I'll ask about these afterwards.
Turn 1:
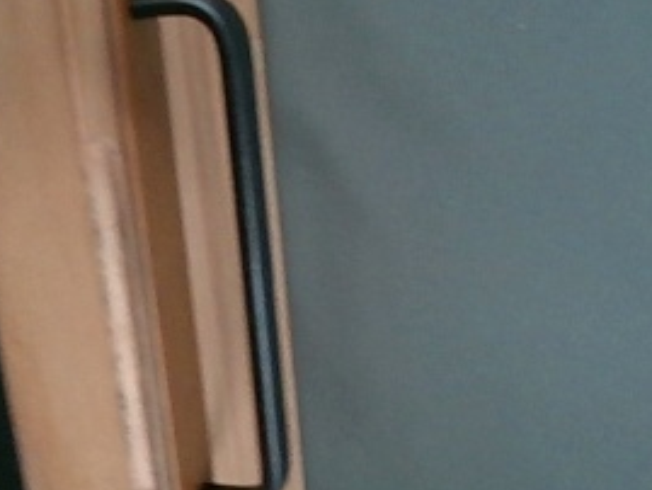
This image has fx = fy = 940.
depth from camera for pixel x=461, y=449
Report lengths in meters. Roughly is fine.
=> 0.43 meters.
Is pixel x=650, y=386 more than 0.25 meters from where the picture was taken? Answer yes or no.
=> Yes.
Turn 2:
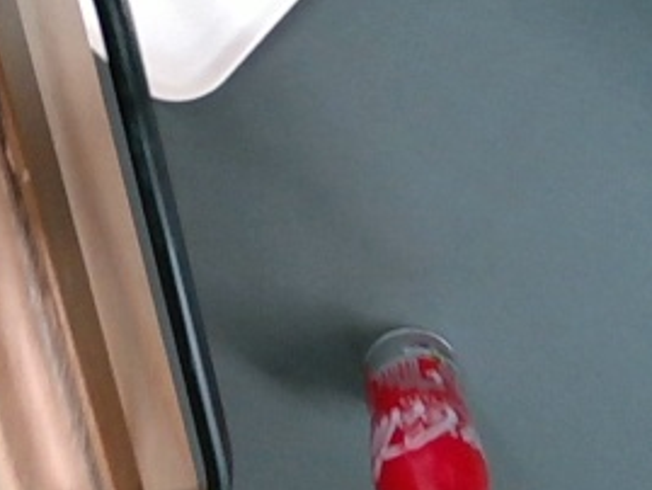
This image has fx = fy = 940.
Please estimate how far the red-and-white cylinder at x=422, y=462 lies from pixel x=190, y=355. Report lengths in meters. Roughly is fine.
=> 0.22 meters.
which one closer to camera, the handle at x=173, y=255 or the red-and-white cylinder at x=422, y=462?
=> The handle.
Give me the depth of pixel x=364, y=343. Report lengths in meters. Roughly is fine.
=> 0.54 meters.
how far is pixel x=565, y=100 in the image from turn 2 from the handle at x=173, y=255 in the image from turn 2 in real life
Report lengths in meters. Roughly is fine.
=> 0.32 meters.
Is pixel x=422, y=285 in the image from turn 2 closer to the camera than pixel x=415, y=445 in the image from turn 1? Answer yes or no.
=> No.
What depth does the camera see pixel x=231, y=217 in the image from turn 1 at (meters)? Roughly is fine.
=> 0.35 meters.
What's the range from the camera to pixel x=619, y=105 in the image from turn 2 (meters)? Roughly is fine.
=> 0.49 meters.
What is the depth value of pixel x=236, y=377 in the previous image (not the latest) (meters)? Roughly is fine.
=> 0.34 meters.
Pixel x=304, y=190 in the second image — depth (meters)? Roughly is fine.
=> 0.51 meters.
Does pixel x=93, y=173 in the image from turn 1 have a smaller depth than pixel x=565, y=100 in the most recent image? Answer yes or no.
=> Yes.
